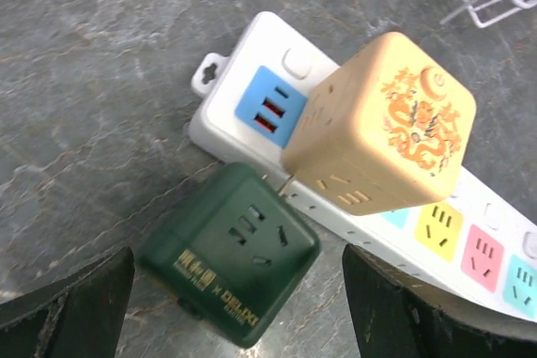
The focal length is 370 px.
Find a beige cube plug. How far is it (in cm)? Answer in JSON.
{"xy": [379, 140], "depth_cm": 13.6}
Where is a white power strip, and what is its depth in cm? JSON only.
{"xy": [270, 43], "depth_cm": 19.3}
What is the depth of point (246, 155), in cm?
18.4
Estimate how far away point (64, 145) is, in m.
0.176
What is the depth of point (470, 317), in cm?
8.0
